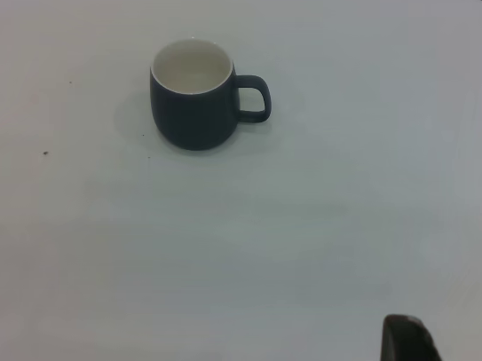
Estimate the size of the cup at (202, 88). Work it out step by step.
Physical size: about 10.8 cm
Endpoints: (177, 41), (228, 136)
Size in the image = sqrt((228 - 177)^2 + (136 - 41)^2) = 108 px
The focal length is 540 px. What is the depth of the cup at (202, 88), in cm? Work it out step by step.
Depth = focal length * physical size / size in the image = 540 * 10.8 / 108 = 54.0 cm
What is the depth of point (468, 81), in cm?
63.6
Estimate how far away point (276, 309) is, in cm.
48.6
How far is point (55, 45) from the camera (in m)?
0.64
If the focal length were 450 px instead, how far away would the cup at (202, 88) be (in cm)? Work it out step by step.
Depth = focal length * physical size / size in the image = 450 * 10.8 / 108 = 45.0 cm
